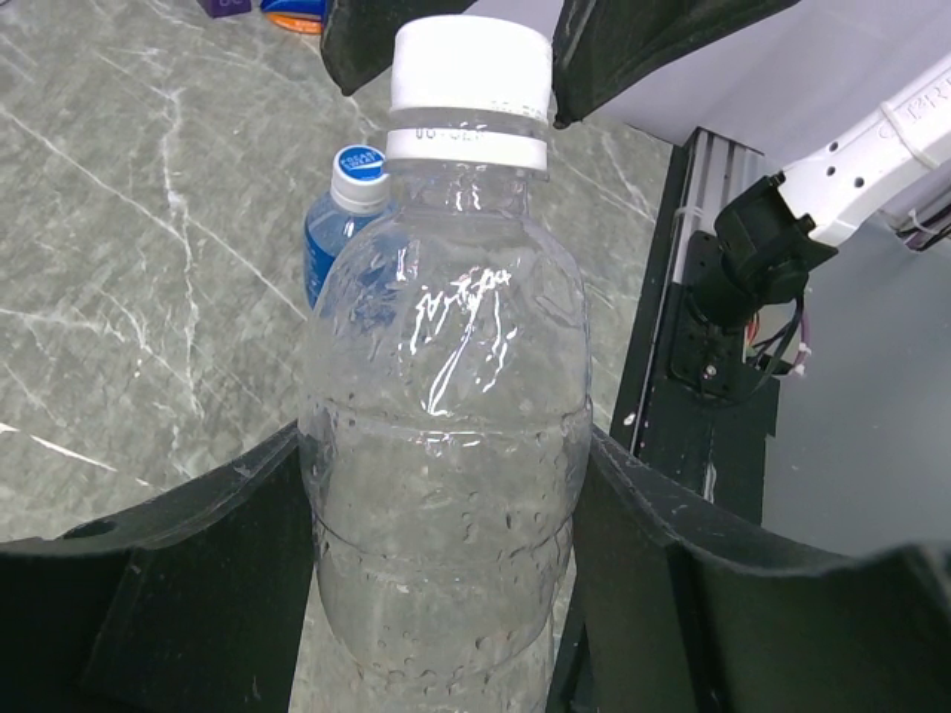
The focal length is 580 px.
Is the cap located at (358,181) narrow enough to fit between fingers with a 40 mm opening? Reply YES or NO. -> YES
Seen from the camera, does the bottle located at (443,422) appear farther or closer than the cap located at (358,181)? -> closer
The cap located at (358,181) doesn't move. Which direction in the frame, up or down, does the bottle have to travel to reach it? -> up
